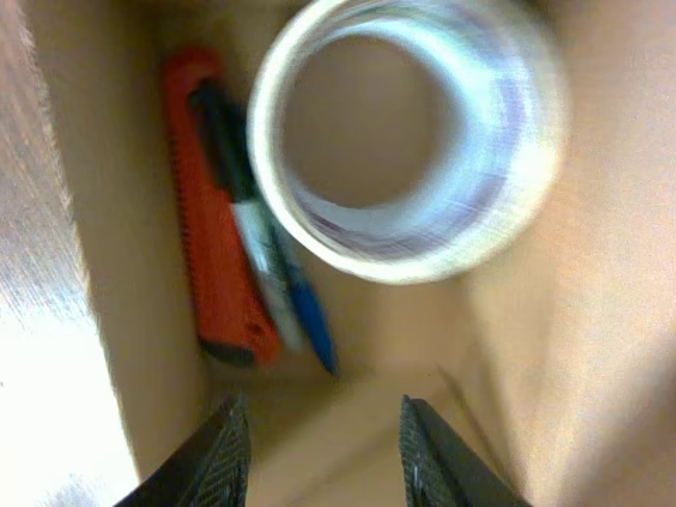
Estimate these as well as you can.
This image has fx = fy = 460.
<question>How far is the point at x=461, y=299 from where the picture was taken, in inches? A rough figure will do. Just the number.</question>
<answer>10</answer>
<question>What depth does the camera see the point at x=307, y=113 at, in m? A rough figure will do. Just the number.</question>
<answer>0.21</answer>
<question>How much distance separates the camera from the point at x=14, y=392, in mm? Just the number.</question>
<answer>241</answer>
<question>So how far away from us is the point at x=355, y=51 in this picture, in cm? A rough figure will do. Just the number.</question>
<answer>20</answer>
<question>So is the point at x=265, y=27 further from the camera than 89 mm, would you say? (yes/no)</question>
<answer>Yes.</answer>
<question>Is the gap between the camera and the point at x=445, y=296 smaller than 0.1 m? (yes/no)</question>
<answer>No.</answer>
